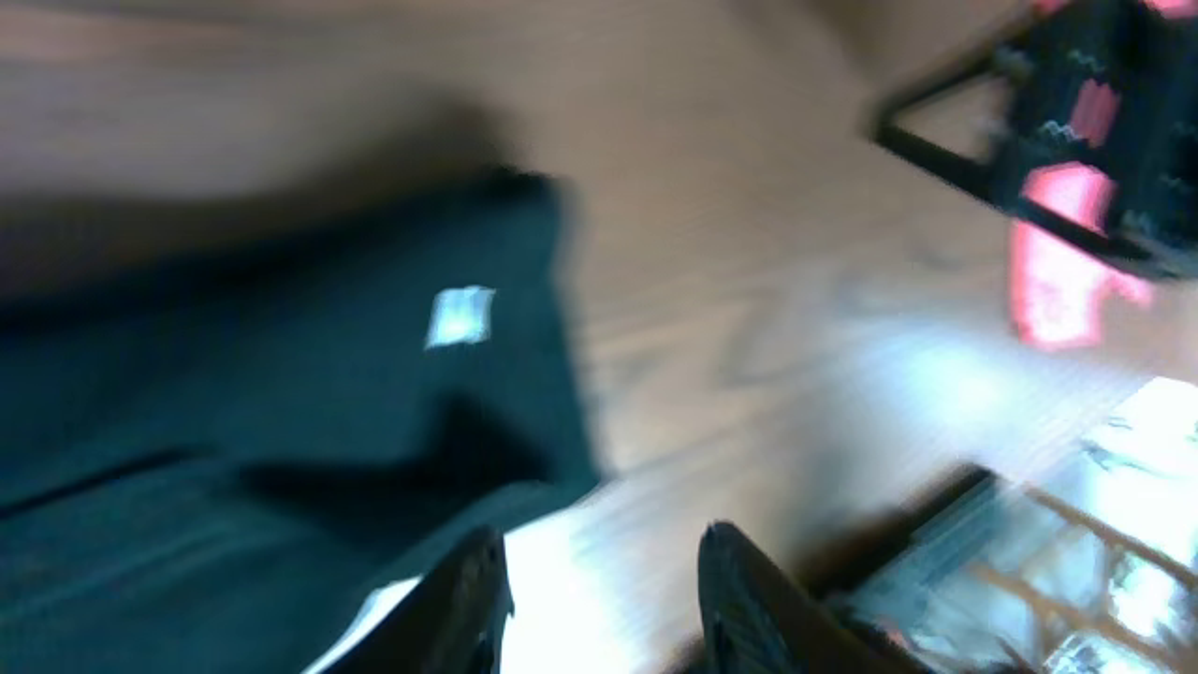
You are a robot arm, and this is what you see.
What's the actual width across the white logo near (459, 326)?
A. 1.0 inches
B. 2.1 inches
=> A
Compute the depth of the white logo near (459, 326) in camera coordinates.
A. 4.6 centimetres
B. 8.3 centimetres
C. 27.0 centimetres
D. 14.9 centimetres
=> C
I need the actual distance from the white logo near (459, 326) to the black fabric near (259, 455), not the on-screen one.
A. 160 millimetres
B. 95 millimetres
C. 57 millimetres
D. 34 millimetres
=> B
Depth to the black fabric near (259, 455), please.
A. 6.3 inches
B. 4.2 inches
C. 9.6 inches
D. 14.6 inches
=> C
